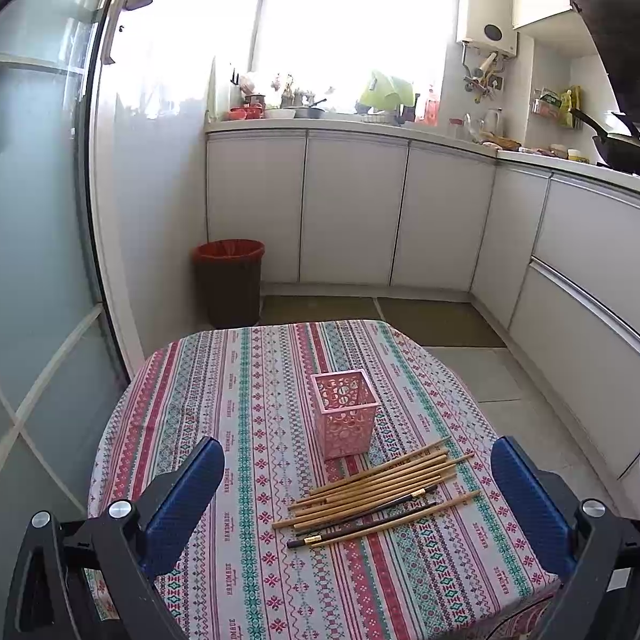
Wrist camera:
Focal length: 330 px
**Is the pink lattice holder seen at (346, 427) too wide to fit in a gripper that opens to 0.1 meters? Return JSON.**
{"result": false}

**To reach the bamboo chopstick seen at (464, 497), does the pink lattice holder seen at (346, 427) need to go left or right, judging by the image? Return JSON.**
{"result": "right"}

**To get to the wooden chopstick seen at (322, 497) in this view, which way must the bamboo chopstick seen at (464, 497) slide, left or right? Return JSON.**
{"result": "left"}

